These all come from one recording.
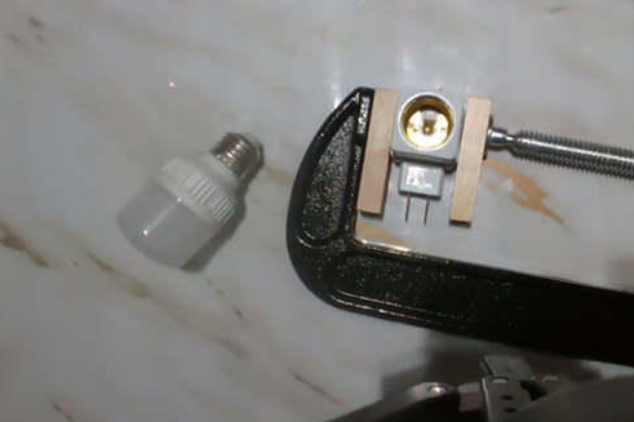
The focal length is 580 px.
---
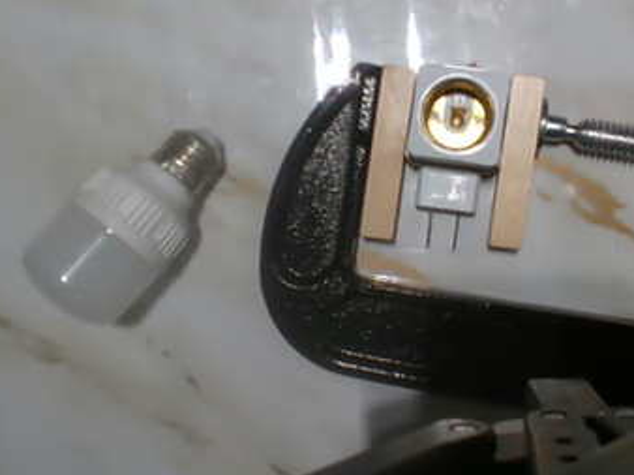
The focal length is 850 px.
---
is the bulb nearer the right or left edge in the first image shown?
left

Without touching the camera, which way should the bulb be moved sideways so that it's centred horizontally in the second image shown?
right

